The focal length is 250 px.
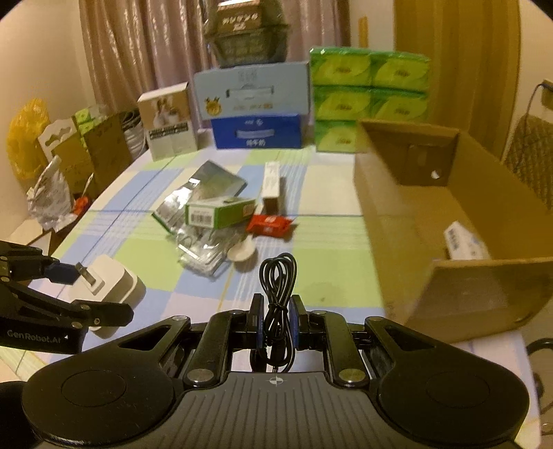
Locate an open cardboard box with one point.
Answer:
[397,221]

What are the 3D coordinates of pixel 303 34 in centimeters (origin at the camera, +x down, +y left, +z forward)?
(-112.8, -15.7, 109.4)

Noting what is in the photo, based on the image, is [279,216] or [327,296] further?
[279,216]

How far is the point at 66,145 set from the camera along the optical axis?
0.885 meters

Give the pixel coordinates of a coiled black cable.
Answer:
(278, 276)

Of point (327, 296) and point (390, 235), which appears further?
point (327, 296)

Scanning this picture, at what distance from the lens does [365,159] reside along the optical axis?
1.097ft

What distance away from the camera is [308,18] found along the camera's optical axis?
1.016m

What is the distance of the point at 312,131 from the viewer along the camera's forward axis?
63.1 cm

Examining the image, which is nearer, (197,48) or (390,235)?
(390,235)

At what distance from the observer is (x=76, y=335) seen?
4.28 inches

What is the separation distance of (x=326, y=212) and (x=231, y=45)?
1.385 feet

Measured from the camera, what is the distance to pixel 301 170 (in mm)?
512

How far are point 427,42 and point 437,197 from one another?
19.64 inches

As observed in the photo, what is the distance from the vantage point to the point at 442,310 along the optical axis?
17.2 cm

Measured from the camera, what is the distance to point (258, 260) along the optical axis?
33.8 centimetres

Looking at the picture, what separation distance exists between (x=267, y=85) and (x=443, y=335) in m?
0.551

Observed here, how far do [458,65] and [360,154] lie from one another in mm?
582

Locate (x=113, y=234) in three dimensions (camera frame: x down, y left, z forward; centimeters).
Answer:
(-0.9, 29.5, 41.0)
